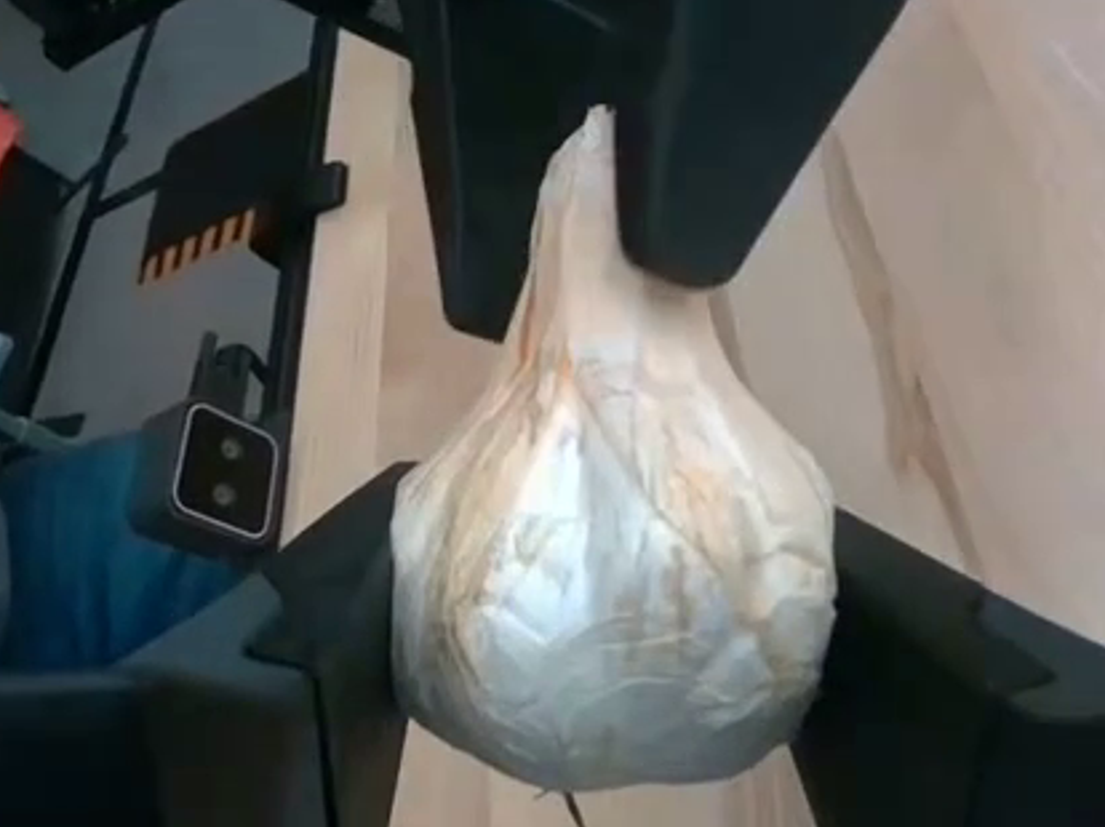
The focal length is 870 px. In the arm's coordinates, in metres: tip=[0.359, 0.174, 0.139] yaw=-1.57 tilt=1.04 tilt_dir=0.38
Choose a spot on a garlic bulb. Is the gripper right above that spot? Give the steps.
Garlic bulb: at (612, 606)
Spot straight below the gripper: (601, 502)
Gap right in the image ≈ 0.014 m
Gap up in the image ≈ -0.022 m
Image right, in the arm's axes = (cos(yaw), sin(yaw)) = (cos(-1.57), sin(-1.57)) = (0.001, -1.000)
Image up, in the arm's axes = (-sin(yaw), cos(yaw)) = (1.000, 0.001)
Move = gap right * image right + gap up * image up = 0.014 * (0.001, -1.000) + (-0.022) * (1.000, 0.001) = (-0.022, -0.014) m
Target = tip + move = (0.359, 0.174) + (-0.022, -0.014) = (0.337, 0.160) m
Distance to move = sqrt((-0.022)^2 + (-0.014)^2) = 0.026 m
Lined up (within 0.02 m)? 0.026 >= 0.02, so no
